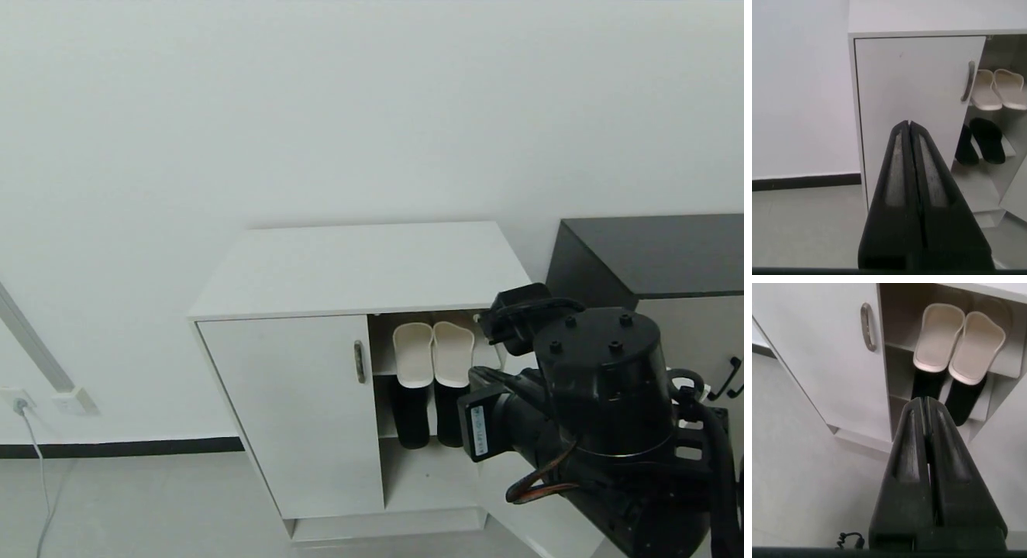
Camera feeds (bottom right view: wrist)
Prompt: depth from camera for the floor seen at (754, 436)
A rough figure will do. Don't use digits.
Response: one hundred fourteen centimetres

Prompt: I'd like the distance from the camera to the spot at (786, 441). A rough figure will do. Don't use digits.
Response: one hundred twelve centimetres

Prompt: Distance of the spot at (852, 487) from the lens? A rough figure will do. Don't use digits.
Response: one hundred two centimetres

Prompt: Estimate the camera's range to the spot at (779, 506). A rough figure will do. Don't use digits.
Response: one hundred four centimetres

Prompt: depth of the spot at (802, 502)
A rough figure will do. Don't use digits.
Response: one hundred three centimetres

Prompt: From where this photo was taken, how far away is the spot at (823, 535)? A rough figure will do. Don't use digits.
Response: ninety-nine centimetres

